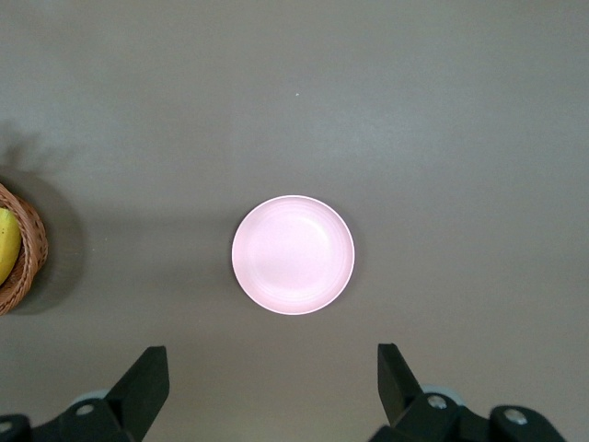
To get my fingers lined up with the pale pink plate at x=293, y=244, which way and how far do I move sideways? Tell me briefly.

Probably 0.3in right.

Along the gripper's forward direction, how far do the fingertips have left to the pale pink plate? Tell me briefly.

16.7in in the pointing direction.

